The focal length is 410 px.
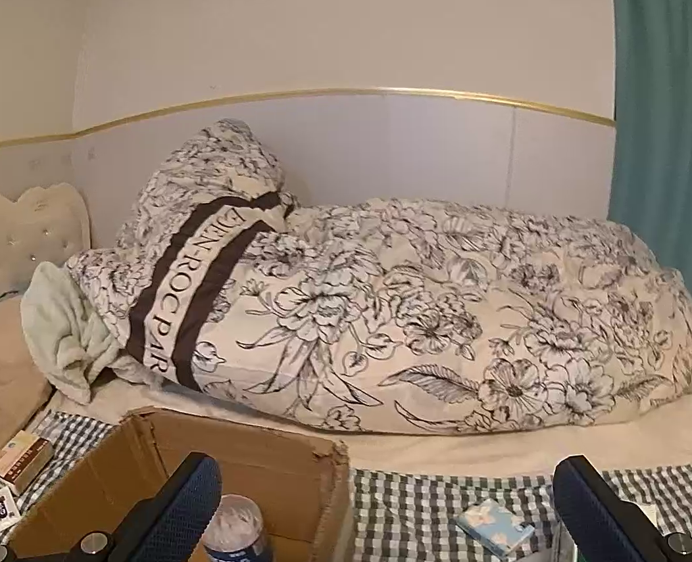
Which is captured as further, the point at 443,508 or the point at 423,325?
the point at 423,325

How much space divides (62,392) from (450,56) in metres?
1.305

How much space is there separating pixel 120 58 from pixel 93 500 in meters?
1.689

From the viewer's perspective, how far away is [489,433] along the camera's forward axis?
21.08 inches

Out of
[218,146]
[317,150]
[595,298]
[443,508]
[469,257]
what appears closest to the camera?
[443,508]

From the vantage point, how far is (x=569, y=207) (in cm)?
112.0

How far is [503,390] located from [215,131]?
92.3 centimetres

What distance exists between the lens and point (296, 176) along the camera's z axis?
128.8cm

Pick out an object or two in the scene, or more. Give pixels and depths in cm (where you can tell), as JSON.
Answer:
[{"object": "water bottle", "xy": [238, 543]}, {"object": "rolled floral duvet", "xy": [435, 313], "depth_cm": 57.1}, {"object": "small red-and-white carton", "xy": [21, 457]}, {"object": "cardboard box", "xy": [297, 464], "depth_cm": 32.4}, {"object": "tissue pack", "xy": [494, 526], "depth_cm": 35.1}]

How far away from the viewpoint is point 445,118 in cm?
114.0

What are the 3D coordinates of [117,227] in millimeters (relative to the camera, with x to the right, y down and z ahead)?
(-963, -257, 1513)

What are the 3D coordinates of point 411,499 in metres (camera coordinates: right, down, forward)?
(0.075, 0.257, 0.425)

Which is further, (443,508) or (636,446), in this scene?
(636,446)

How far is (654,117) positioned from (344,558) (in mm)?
1464

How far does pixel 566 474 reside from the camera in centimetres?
9.1

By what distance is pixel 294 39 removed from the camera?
117.0 centimetres

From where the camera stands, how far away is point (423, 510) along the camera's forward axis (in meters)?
0.408

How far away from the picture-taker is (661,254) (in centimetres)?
110.4
